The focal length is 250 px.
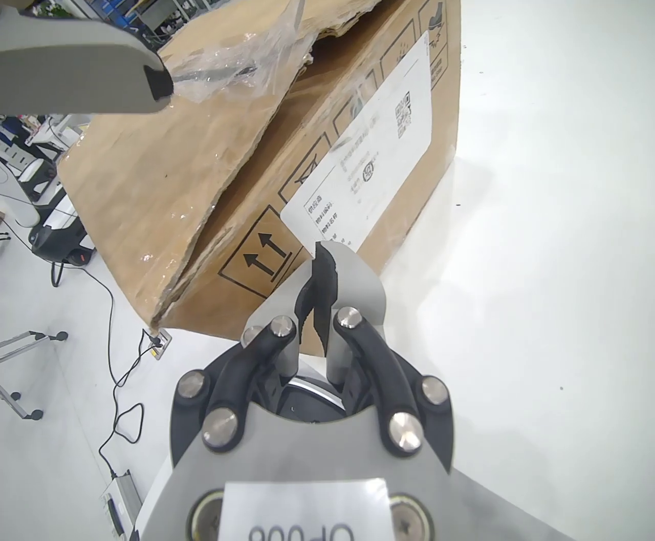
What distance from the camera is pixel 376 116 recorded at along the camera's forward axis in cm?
12.0

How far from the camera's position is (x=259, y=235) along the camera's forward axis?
0.324 feet

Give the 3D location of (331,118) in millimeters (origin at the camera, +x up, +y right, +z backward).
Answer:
(58, 6, -100)

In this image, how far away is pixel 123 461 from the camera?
95.6 cm

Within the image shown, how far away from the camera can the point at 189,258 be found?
0.282ft

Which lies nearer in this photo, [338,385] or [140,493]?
[338,385]

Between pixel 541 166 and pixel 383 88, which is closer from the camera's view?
pixel 383 88

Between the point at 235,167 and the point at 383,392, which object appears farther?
the point at 235,167

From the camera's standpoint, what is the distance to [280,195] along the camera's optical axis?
0.322 ft

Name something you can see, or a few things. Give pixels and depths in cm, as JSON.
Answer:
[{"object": "power strip", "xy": [120, 492], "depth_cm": 81.2}, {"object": "side wall", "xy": [266, 235], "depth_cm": 10.2}, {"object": "white label", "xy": [368, 153], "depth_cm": 12.8}]

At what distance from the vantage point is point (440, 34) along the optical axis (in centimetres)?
13.0

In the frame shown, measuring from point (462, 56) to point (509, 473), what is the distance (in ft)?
1.403

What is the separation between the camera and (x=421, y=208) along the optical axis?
0.222 meters

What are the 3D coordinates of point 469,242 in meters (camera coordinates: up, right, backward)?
(0.014, 0.128, -0.201)

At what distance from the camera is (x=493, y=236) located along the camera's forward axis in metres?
0.195

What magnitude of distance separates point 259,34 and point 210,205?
115 mm

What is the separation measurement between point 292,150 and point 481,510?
225mm

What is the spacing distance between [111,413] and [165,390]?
36.5 cm
